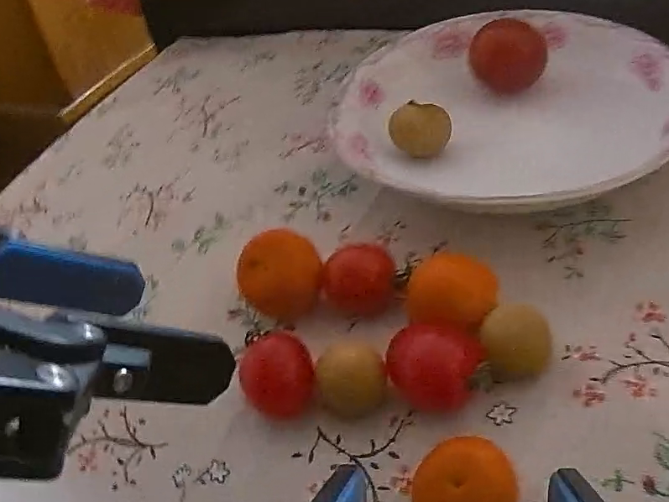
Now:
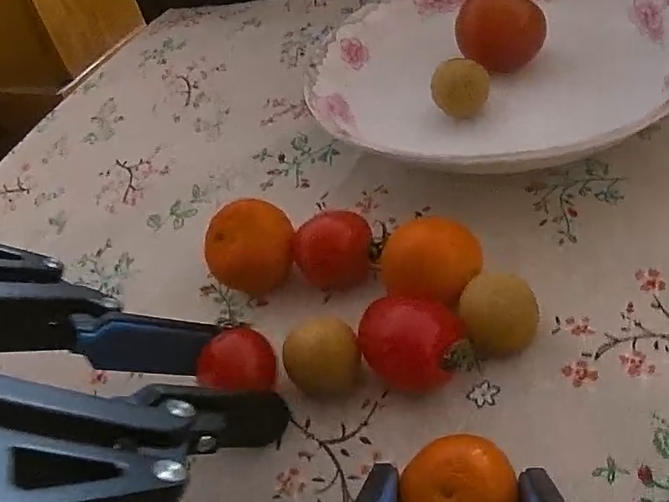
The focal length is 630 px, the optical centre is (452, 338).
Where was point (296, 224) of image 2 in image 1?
[324, 255]
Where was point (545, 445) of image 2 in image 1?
[558, 459]
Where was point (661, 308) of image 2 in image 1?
[659, 338]
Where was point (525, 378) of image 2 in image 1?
[538, 399]
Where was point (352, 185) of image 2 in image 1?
[372, 220]
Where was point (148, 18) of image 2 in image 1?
[159, 46]
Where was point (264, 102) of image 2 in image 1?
[282, 136]
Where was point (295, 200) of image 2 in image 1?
[319, 231]
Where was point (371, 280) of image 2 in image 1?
[394, 309]
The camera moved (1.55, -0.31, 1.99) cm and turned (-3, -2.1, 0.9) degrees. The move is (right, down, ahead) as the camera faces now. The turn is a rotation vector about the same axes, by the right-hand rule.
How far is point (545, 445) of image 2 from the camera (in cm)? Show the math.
Same point in image 1: (558, 459)
Lens distortion: small
With the camera's turn undone = (558, 459) rotated by (3, 2.1, -0.9) degrees = (583, 424)
Shift in x = 583 - 545 = 38 px
Pixels from centre = 583 - 452 = 131 px
Depth = (focal length * move right - pixels from centre * move ahead) / shift = (630 * 1.55 - 131 * 1.99) / 38 = (976.5 - 260.69) / 38 = 715.81 / 38 = 18.8 cm
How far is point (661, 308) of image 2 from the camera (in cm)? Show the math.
Same point in image 1: (659, 338)
Lens distortion: too large to triangulate
Depth ~ 20.4 cm
